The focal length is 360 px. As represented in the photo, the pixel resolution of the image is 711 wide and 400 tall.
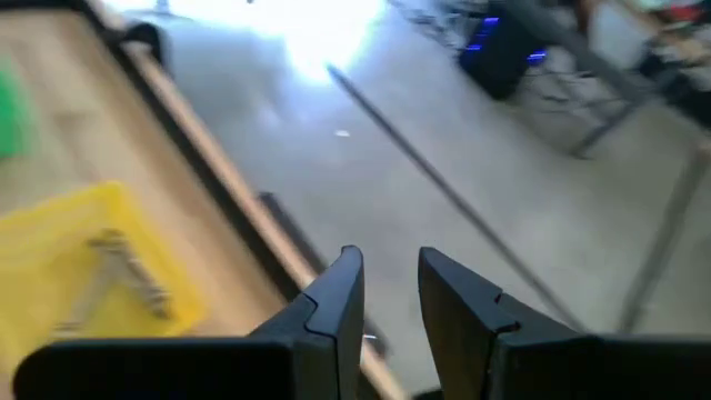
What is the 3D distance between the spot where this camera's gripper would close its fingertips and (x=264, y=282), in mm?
297

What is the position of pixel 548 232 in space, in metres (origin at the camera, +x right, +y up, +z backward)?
(1.058, -0.187, -2.045)

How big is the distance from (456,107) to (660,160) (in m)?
2.157

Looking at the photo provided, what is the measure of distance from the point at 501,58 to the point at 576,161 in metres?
0.935

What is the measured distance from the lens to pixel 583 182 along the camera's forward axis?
2.504 m

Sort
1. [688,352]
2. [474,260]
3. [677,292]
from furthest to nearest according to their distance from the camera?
[677,292]
[474,260]
[688,352]

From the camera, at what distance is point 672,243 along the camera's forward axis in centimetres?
245.8

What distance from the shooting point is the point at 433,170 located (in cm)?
199.4

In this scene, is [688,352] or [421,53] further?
[421,53]

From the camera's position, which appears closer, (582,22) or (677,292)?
(677,292)

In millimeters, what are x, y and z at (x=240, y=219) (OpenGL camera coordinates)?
(-134, -21, -397)

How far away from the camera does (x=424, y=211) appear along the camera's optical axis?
178.8 centimetres

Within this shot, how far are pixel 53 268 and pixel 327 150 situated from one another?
4.963 feet

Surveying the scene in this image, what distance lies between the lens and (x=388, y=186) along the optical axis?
1801 millimetres

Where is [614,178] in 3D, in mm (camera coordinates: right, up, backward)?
(1911, 164, -2709)

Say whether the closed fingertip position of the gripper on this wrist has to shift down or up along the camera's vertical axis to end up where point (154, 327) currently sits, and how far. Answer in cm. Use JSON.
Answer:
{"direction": "down", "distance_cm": 9.3}

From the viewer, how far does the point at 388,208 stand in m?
1.717

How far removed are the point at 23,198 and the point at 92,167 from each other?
6.3cm

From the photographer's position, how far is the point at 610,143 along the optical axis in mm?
3017

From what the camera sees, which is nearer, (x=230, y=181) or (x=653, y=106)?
(x=230, y=181)

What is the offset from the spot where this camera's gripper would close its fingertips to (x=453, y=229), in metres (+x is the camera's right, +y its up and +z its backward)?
(0.443, -0.128, -1.685)

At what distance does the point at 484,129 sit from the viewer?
96.11 inches

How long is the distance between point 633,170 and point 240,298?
345.0cm

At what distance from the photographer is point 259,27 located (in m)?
2.189

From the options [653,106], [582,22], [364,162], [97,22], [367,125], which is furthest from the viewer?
[653,106]

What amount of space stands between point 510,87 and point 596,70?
0.544 m

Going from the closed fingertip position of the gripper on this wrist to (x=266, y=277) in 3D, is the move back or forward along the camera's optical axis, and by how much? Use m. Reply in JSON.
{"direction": "forward", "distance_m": 0.270}
